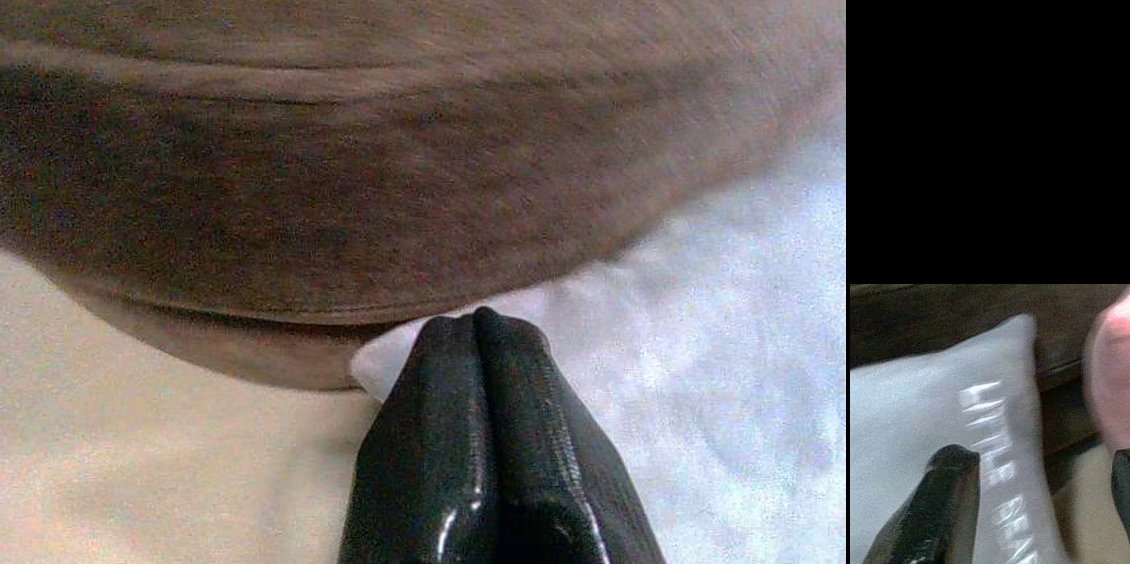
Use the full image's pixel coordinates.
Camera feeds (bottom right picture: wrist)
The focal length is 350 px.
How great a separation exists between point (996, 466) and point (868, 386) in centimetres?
10.8

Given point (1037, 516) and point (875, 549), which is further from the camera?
point (1037, 516)

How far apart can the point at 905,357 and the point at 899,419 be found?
0.241ft

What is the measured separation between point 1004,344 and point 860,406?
0.116m

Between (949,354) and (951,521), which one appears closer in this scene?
(951,521)

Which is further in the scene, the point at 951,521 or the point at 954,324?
the point at 954,324

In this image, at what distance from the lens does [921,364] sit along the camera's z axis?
26.2 cm

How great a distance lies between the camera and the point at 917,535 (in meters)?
0.063

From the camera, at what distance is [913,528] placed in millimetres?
64

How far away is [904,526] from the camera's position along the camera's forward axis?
0.216 ft

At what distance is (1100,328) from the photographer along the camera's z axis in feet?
0.575

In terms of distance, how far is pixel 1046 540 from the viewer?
0.256 meters

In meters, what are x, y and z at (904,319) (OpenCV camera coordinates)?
(-0.064, -0.079, 0.273)

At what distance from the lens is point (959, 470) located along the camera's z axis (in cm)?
8.0

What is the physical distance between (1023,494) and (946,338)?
0.464 ft

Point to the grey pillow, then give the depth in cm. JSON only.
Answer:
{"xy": [875, 456], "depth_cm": 24.3}

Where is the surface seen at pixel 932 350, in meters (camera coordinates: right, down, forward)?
(-0.047, -0.061, 0.296)

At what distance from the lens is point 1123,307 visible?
0.170 meters
